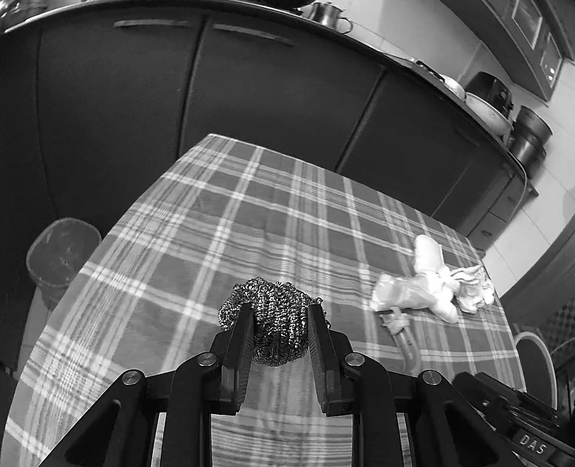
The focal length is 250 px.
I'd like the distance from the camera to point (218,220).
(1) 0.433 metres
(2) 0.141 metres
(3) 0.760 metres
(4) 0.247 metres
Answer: 4
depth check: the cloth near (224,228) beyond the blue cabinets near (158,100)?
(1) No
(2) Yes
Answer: 1
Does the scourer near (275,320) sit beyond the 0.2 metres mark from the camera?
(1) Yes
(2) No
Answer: 2
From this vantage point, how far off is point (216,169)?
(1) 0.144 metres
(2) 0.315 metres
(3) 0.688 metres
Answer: 2
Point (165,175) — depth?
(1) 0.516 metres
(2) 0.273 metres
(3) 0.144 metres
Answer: 2
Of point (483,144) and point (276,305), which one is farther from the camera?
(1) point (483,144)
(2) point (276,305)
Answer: 1
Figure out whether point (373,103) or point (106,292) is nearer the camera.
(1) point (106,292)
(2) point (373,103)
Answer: 1
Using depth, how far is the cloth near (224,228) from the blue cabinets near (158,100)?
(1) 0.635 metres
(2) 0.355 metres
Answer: 2
